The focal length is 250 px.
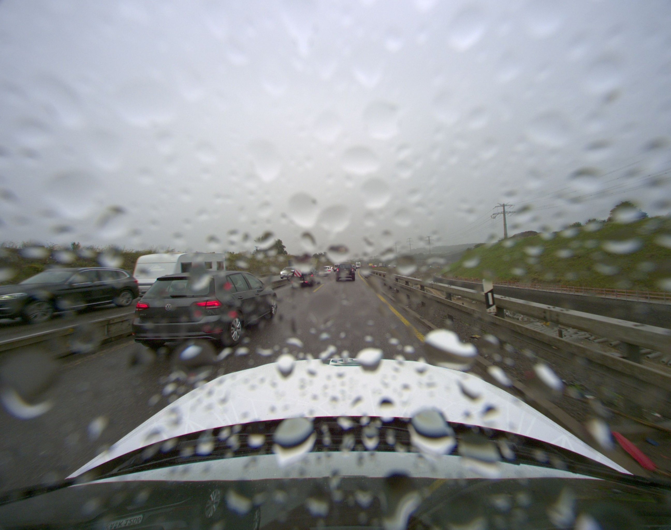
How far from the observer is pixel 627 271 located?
140 ft

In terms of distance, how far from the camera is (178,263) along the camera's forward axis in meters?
14.4

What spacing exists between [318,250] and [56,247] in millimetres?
22131

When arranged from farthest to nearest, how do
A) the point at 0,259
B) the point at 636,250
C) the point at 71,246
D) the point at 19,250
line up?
the point at 636,250 → the point at 71,246 → the point at 19,250 → the point at 0,259

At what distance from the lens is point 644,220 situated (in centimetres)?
5575

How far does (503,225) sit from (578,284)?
204ft

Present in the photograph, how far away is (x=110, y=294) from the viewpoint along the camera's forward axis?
3782 mm

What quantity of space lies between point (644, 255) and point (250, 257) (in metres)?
76.8

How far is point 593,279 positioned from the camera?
46495 millimetres

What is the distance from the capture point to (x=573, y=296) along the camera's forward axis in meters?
45.1

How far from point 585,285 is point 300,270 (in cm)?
5645

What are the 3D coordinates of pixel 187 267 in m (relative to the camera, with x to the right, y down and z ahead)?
(-8.73, 0.20, 14.34)

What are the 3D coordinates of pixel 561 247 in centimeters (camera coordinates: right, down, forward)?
(6018, -434, 6828)

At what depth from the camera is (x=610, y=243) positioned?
5335 cm

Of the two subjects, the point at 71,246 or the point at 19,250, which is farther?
the point at 71,246

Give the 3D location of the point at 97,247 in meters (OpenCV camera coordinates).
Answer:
(-23.02, -1.51, 23.77)

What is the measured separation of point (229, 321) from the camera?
443cm

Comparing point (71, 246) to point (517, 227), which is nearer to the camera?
point (517, 227)

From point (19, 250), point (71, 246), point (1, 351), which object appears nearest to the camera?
point (1, 351)

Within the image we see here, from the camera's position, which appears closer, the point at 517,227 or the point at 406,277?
the point at 517,227

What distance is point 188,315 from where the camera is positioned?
3.90m

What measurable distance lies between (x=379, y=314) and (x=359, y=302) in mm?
2299

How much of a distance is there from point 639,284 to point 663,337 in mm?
10590
